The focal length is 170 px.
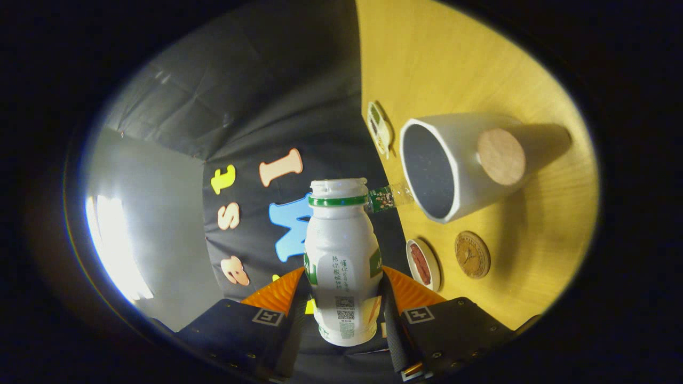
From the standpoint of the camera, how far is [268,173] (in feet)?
3.03

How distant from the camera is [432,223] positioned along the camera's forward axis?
12.73 inches

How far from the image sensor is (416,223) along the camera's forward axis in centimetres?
43.9

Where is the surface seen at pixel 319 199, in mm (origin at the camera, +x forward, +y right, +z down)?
(100, -15, 1)

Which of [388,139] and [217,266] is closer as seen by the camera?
[388,139]

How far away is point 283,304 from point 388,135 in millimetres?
440

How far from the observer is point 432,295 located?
0.262 feet

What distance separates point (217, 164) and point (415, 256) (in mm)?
1390

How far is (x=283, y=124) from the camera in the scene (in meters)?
0.90

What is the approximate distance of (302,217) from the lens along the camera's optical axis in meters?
0.84

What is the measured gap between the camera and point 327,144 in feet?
2.92

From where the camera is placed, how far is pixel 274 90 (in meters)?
0.73

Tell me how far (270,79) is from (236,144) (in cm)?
56.3

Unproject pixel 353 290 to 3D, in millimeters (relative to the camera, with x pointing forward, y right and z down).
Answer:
(95, 5, 65)

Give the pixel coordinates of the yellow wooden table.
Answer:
[459, 64]

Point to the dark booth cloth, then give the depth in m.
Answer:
(256, 96), 0.745 m

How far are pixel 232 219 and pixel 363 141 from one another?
0.94 meters

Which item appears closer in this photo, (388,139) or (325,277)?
(325,277)

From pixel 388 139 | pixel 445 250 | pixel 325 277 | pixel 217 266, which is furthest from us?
pixel 217 266

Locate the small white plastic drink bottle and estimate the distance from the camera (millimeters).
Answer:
(341,250), 95 millimeters
